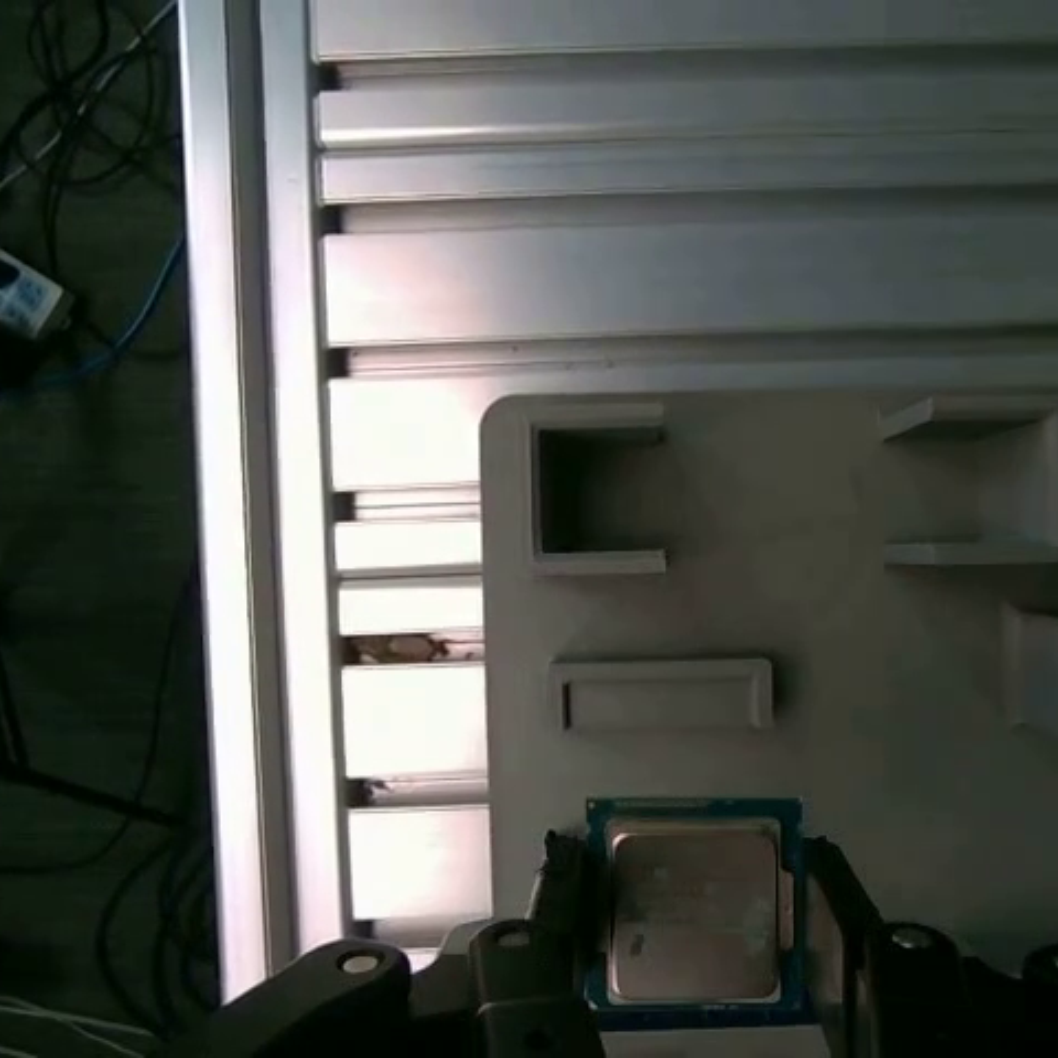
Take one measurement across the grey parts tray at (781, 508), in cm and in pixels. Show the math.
Actual size ≈ 14.0 cm
Edges: (876, 392), (883, 904)
Size in pixels = √((883 - 876)² + (904 - 392)²) = 512 px
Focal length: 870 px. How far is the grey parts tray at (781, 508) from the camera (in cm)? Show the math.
Depth = focal length · actual size / size in pixels = 870 · 14.0 / 512 = 23.8 cm
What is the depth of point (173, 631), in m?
1.07
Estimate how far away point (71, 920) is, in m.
1.08
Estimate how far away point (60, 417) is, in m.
1.07
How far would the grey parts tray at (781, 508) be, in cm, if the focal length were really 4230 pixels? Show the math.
Depth = focal length · actual size / size in pixels = 4230 · 14.0 / 512 = 115.7 cm
